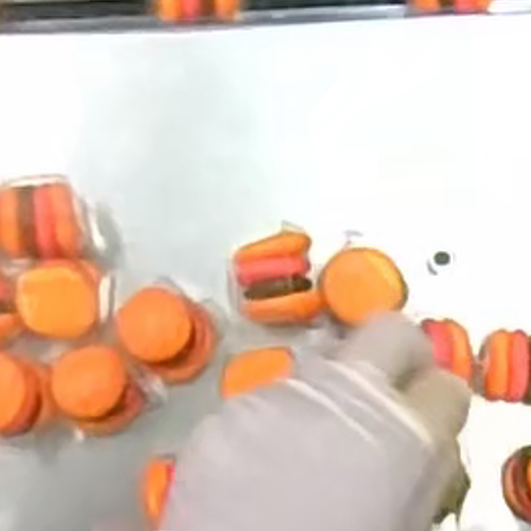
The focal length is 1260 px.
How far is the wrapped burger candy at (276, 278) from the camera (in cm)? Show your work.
Edges: (279, 230), (279, 327)
True span ≈ 3.7 cm
Span in the image = 327 − 230 = 97 px
Depth = focal length × true span ÷ span in the image = 1260 × 3.7 ÷ 97 = 48.1 cm
